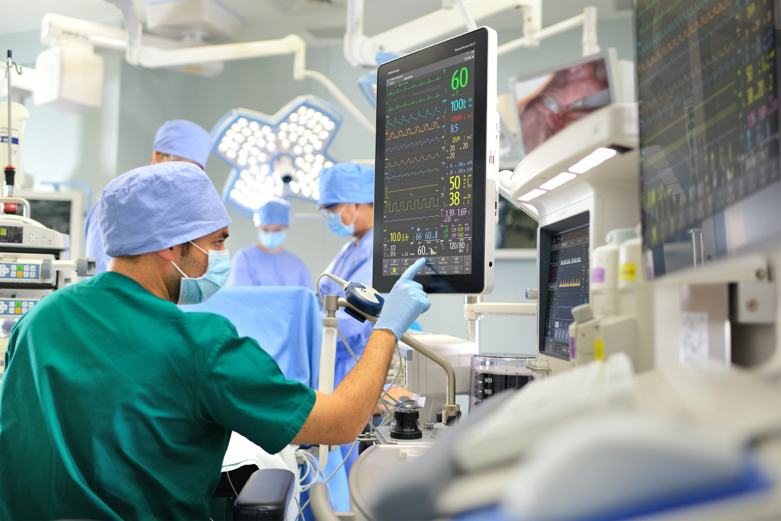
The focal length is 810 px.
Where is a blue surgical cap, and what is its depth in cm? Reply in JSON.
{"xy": [159, 209], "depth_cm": 161.7}
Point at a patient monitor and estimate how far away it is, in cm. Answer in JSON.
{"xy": [438, 166], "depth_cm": 169.8}
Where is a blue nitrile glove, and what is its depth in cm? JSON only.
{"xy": [404, 302], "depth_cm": 162.7}
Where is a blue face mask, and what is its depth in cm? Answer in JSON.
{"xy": [205, 280], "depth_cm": 170.5}
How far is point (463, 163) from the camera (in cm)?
164.4
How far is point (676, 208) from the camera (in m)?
1.148
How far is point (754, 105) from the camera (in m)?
1.090
